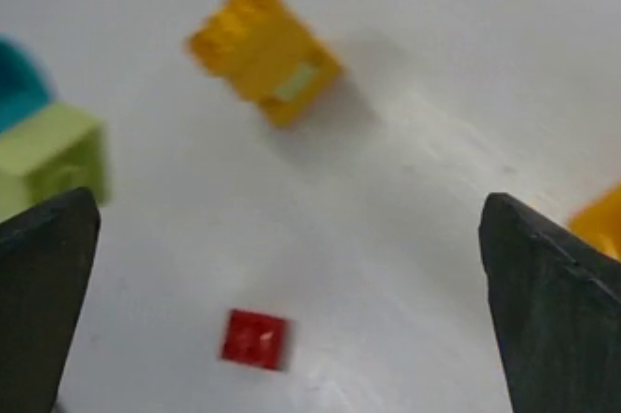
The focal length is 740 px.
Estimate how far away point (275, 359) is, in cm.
44.6
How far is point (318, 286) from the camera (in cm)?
45.7
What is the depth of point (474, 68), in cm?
46.6
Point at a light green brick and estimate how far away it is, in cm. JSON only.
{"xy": [55, 154], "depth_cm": 20.5}
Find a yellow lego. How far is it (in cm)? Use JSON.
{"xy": [253, 43], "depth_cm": 44.3}
